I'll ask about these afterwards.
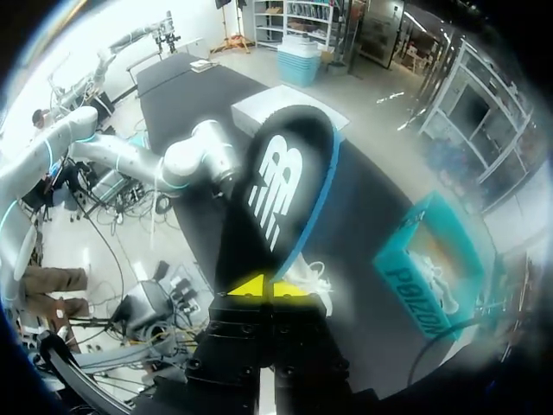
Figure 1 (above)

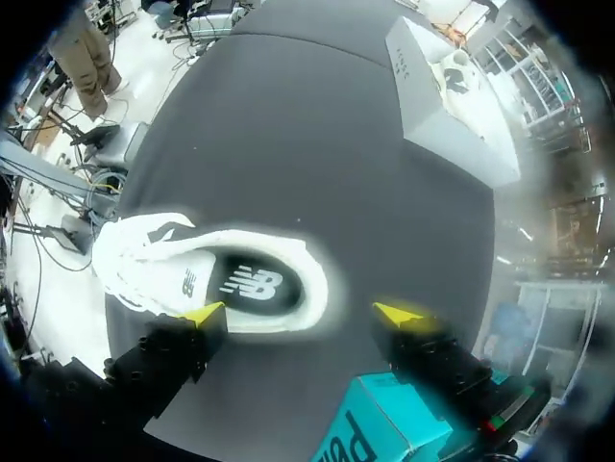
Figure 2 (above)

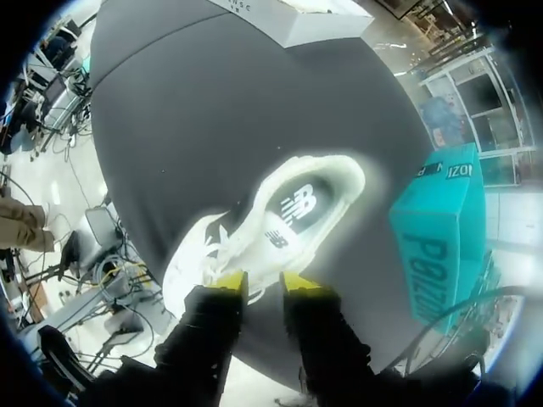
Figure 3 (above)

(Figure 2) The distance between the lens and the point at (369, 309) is 244 mm.
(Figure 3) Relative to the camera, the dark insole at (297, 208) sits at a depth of 210 mm.
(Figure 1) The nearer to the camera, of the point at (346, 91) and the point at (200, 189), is the point at (200, 189).
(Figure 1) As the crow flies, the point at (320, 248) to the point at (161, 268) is 1237 mm.
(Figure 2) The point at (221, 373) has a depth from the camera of 211 mm.
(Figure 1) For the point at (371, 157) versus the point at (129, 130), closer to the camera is the point at (371, 157).
